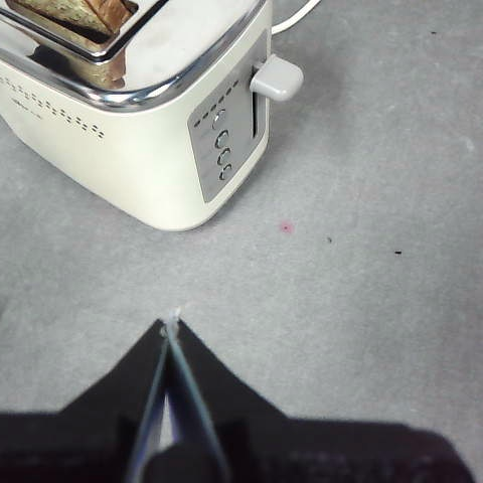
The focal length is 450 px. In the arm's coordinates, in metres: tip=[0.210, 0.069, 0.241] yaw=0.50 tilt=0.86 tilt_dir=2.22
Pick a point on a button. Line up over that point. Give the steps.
Button: pixel (223, 136)
Going straight down, the gripper lands at: (224, 418)
Gap right in the image ≈ 0.013 m
Gap up in the image ≈ 0.173 m
Image right, in the arm's axes = (cos(yaw), sin(yaw)) = (cos(0.50), sin(0.50)) = (0.878, 0.479)
Image up, in the arm's axes = (-sin(yaw), cos(yaw)) = (-0.479, 0.878)
Move = gap right × image right + gap up × image up = 0.013 × (0.878, 0.479) + 0.173 × (-0.479, 0.878) = (-0.071, 0.158) m
Target = tip + move = (0.210, 0.069) + (-0.071, 0.158) = (0.139, 0.227) m
Distance to move = √((-0.071)² + 0.158²) = 0.173 m
Already lined up (within 0.02 m)? 0.173 ≥ 0.02, so no
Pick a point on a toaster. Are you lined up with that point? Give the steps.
Toaster: pixel (150, 111)
Going straight down, the gripper lands at: (224, 418)
Gap right in the image ≈ -0.026 m
Gap up in the image ≈ 0.143 m
Image right, in the arm's axes = (cos(yaw), sin(yaw)) = (cos(0.50), sin(0.50)) = (0.878, 0.479)
Image up, in the arm's axes = (-sin(yaw), cos(yaw)) = (-0.479, 0.878)
Move = gap right × image right + gap up × image up = -0.026 × (0.878, 0.479) + 0.143 × (-0.479, 0.878) = (-0.091, 0.113) m
Target = tip + move = (0.210, 0.069) + (-0.091, 0.113) = (0.119, 0.182) m
Distance to move = √((-0.091)² + 0.113²) = 0.145 m
Lined up (within 0.02 m)? 0.145 ≥ 0.02, so no
